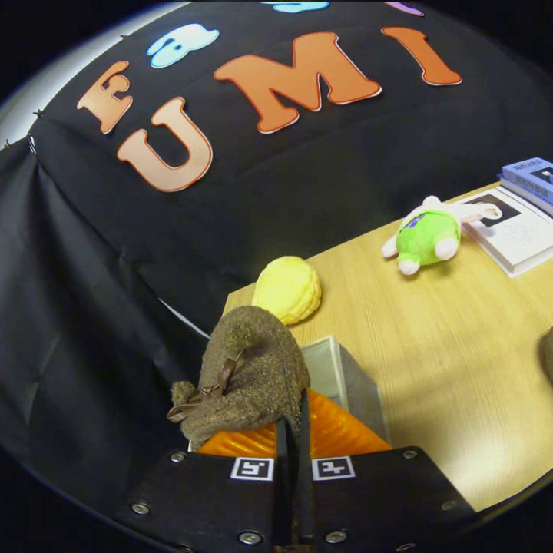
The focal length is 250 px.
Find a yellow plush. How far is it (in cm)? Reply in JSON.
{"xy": [287, 289], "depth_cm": 48.3}
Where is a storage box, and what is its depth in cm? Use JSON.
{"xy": [348, 380], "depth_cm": 20.9}
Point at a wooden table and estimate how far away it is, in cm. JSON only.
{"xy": [456, 369], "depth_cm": 28.4}
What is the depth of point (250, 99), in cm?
45.6
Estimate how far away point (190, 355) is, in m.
0.885
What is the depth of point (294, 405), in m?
0.117
